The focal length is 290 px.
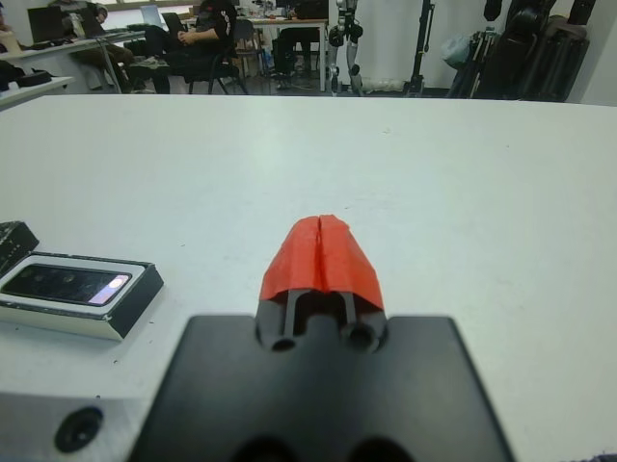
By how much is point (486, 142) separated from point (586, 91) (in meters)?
2.249

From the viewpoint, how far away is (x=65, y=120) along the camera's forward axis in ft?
1.724

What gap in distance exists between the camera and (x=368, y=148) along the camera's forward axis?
39.0 centimetres

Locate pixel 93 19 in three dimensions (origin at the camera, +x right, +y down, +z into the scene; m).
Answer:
(-1.716, -1.763, 2.125)

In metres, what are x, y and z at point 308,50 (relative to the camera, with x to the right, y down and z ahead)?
(-0.097, -2.169, 3.124)

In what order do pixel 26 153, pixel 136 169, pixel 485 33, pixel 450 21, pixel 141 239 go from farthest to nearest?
pixel 450 21, pixel 485 33, pixel 26 153, pixel 136 169, pixel 141 239

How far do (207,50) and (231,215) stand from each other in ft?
8.768

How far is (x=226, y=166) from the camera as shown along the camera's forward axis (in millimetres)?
356

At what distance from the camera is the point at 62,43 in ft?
6.236

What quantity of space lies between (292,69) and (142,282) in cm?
371.9

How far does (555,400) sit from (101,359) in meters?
0.245

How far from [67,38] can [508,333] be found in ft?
10.039

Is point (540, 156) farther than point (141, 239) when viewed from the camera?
Yes

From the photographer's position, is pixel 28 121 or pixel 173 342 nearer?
pixel 173 342

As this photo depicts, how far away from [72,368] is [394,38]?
10.726 ft

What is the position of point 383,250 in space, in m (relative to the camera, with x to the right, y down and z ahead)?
(0.052, 0.001, 0.230)

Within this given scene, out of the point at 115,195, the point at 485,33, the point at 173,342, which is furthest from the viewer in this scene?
the point at 485,33

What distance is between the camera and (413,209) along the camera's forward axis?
27.6 cm

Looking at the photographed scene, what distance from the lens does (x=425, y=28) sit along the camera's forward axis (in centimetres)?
235.9

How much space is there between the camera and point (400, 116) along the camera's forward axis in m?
0.498

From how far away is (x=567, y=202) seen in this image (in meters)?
0.280

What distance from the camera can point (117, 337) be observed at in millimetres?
171
